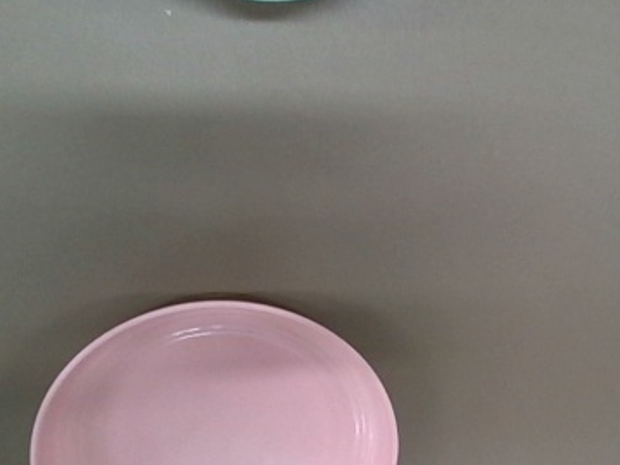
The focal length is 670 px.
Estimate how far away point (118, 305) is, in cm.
35.3
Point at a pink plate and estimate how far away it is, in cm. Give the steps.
Pixel: (218, 436)
Edge pixels: (31, 450), (396, 450)
Apparent span = 396 - 31 = 365 px
Physical span: about 19.9 cm
Depth = focal length * physical span / apparent span = 670 * 19.9 / 365 = 36.5 cm
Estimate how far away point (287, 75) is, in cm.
32.6
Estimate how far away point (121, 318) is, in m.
0.36
